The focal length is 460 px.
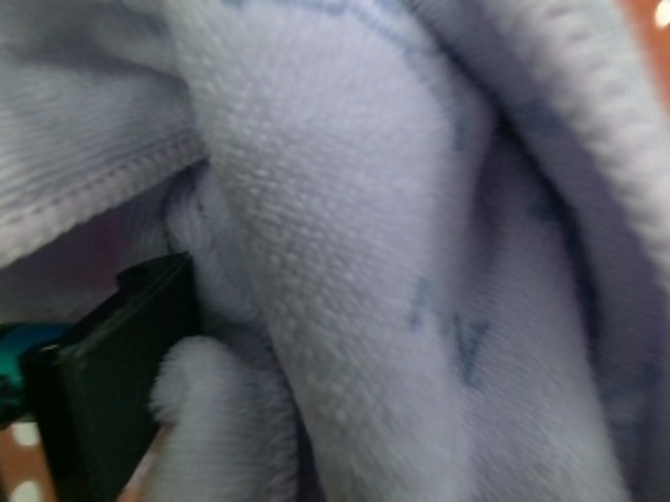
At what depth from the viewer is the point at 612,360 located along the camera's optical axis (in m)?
0.069

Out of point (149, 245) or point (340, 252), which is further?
point (149, 245)

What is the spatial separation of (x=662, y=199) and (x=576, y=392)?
0.031 meters

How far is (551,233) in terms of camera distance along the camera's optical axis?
7.1cm

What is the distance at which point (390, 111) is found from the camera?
6.4 centimetres

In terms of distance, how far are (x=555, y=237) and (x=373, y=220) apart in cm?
3.2

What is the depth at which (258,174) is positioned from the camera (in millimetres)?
61

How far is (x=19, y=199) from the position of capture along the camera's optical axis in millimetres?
70

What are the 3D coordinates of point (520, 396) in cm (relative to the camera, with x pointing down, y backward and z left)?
(2.2, -6.6, -2.7)

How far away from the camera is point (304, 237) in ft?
0.198

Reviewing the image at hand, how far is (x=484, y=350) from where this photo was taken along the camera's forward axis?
67mm

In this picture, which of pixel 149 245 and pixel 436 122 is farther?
pixel 149 245

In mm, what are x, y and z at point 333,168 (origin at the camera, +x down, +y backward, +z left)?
(-11, -60, 0)

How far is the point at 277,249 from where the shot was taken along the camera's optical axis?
0.062 meters

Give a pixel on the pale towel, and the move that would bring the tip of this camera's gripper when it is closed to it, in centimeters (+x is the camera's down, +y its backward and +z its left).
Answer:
[356, 210], offset (-1.3, 5.3, 1.3)

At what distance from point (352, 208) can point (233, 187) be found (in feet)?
0.054

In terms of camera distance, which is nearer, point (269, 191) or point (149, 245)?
point (269, 191)

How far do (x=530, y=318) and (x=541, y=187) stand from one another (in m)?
0.021
